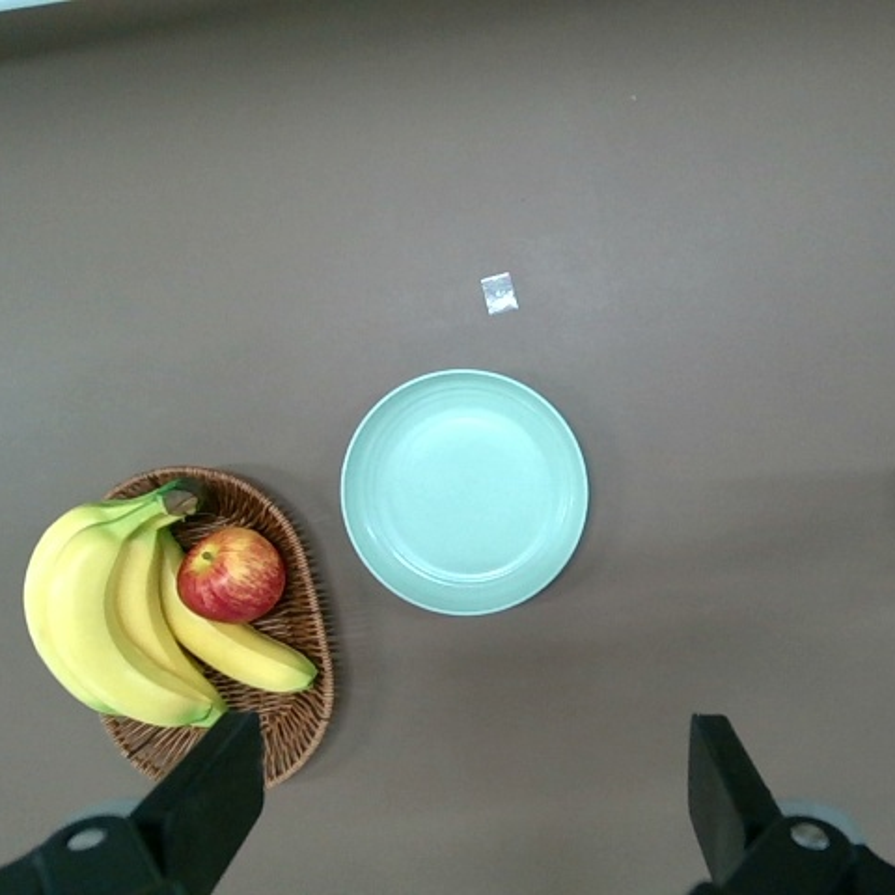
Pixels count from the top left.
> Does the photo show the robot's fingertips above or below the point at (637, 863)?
above
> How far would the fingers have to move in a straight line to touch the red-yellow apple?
approx. 43.9 cm
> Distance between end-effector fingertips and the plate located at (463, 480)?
approx. 43.5 cm
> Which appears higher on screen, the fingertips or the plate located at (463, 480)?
the plate located at (463, 480)
